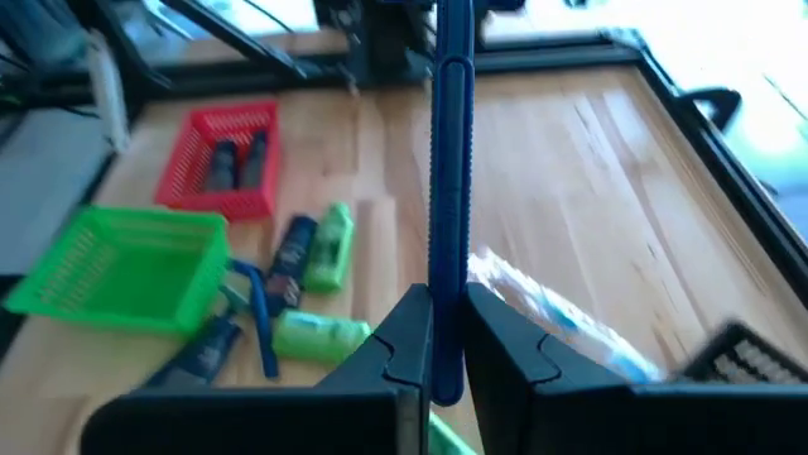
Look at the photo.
What's the grasp width for the green bottle at 330,257? Reply in plain English. -> Looks like 1.5 inches.
Give me the depth of the green bottle at 330,257. Reply in plain English. -> 15.4 inches.
